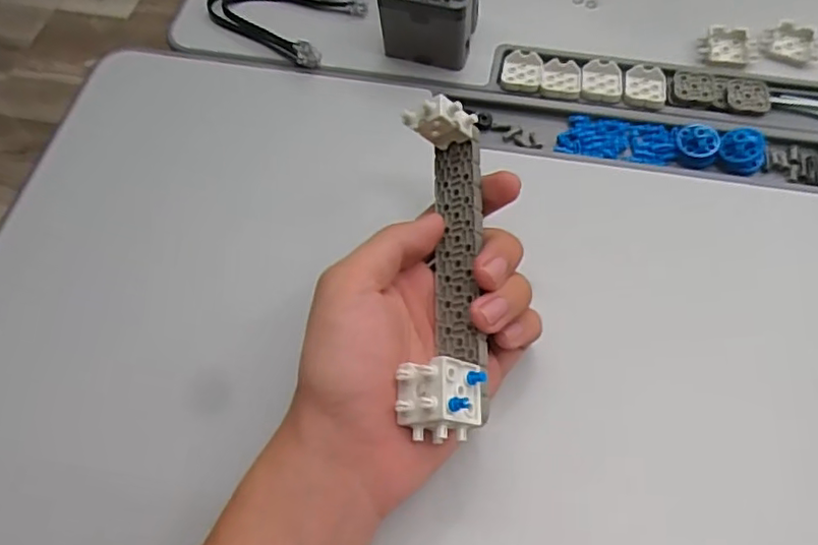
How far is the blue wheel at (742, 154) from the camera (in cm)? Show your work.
Opposite edges: (718, 152), (766, 152)
Actual size ~ 2.8 cm
Apparent size = 766 - 718 = 48 px
Focal length ~ 630 px
Distance from the camera = focal length * actual size / apparent size = 630 * 2.8 / 48 = 36.8 cm
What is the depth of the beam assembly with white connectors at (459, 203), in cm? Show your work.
Opposite edges: (440, 95), (440, 443)
Actual size ~ 15.7 cm
Apparent size = 443 - 95 = 348 px
Distance from the camera = focal length * actual size / apparent size = 630 * 15.7 / 348 = 28.4 cm
